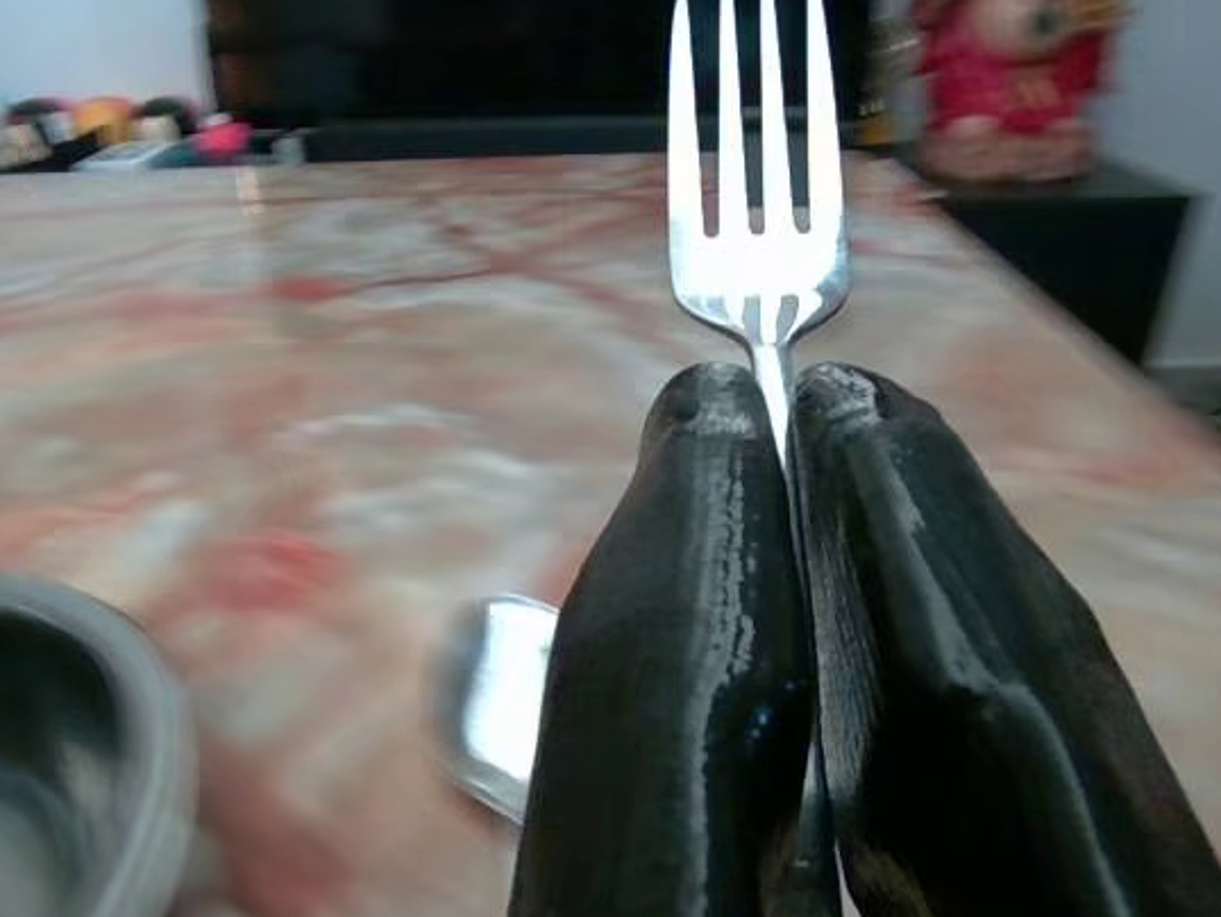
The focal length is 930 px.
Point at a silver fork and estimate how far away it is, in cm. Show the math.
Pixel: (763, 287)
Opposite edges: (670, 242), (842, 226)
Apparent size = √((842 - 670)² + (242 - 226)²) = 173 px
True size ≈ 2.4 cm
Depth = focal length · true size / apparent size = 930 · 2.4 / 173 = 12.9 cm
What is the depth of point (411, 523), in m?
0.305
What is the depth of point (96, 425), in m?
0.376
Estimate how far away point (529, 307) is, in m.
0.485
